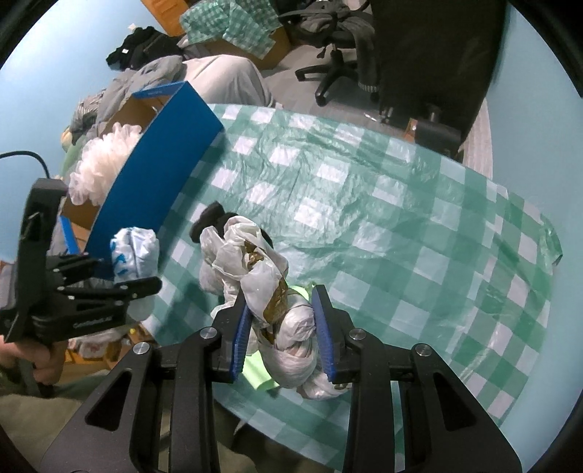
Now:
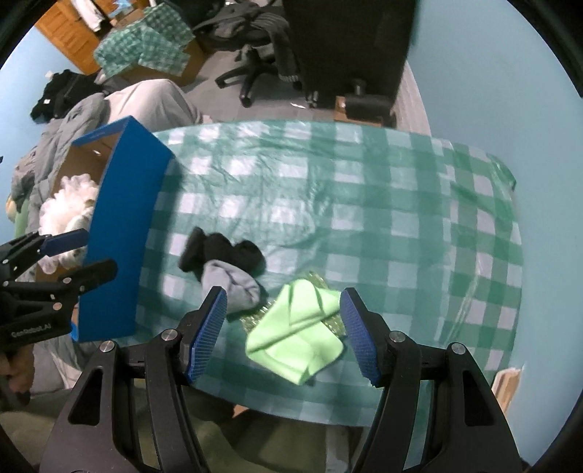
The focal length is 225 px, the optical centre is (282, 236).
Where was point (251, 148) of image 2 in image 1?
[297, 140]
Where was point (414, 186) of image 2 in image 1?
[455, 226]
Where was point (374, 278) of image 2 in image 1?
[378, 312]
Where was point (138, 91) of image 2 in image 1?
[216, 63]
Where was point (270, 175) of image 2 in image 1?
[307, 172]
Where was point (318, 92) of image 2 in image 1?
[393, 109]
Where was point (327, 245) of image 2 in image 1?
[341, 261]
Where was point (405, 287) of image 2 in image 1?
[407, 334]
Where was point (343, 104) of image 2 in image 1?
[414, 127]
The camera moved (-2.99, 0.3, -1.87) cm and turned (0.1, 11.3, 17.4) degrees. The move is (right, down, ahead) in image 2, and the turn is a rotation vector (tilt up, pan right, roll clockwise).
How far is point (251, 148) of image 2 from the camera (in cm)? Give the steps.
Same point in image 1: (297, 140)
Lens distortion: too large to triangulate
Estimated depth: about 29.6 cm
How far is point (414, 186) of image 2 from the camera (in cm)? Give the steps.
Same point in image 1: (455, 226)
Lens distortion: too large to triangulate
Estimated depth: about 24.0 cm
